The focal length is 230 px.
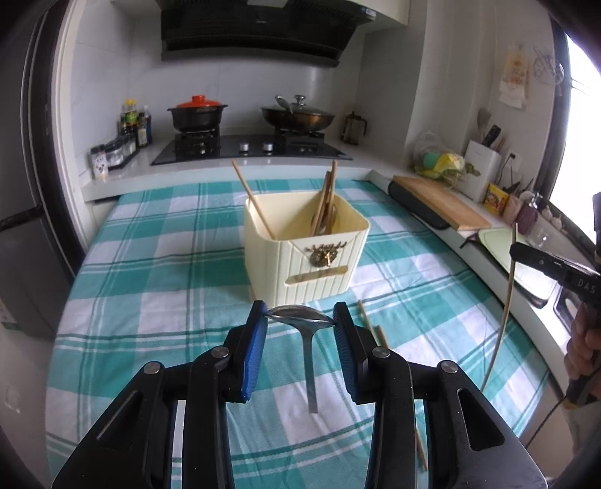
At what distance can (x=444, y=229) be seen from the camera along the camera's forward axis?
0.53m

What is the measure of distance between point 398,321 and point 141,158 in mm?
960

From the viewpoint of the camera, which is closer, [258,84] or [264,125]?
[258,84]

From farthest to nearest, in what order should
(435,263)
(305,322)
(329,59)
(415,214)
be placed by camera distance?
(329,59), (415,214), (435,263), (305,322)

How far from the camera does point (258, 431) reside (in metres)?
0.19

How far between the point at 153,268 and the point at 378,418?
421mm

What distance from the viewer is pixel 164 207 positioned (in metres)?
0.53

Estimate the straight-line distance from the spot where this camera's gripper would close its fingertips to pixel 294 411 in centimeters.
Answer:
17.2

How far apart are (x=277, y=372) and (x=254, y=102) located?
120.1 centimetres

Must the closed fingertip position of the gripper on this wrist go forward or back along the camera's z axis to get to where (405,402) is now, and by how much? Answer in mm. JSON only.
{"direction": "back", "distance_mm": 80}

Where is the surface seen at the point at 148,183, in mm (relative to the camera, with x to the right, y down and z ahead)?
(-449, -196, 572)

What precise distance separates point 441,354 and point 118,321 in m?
0.50

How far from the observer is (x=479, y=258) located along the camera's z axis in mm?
428

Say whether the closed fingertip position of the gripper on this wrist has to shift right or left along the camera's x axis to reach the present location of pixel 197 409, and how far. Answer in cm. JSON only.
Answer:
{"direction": "left", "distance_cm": 2.8}

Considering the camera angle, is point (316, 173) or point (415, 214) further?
point (316, 173)

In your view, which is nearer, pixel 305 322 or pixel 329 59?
pixel 305 322

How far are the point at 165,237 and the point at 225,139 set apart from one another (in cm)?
68.5

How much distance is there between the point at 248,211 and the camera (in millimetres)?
305

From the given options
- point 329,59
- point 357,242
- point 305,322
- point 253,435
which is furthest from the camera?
point 329,59

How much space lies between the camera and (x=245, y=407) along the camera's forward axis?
0.700 ft

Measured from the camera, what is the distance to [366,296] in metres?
0.38

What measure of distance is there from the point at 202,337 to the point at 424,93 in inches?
45.08

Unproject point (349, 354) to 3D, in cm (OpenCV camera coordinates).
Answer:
(1.9, 4.0, 8.0)

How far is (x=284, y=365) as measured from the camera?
265 mm

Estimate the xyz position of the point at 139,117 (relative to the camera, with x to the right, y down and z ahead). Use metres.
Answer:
(-0.736, -0.607, 0.758)

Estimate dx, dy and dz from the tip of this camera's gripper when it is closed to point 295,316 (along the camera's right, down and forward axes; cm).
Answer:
(-0.2, 0.3, -0.3)

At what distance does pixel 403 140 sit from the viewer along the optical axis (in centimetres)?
88.1
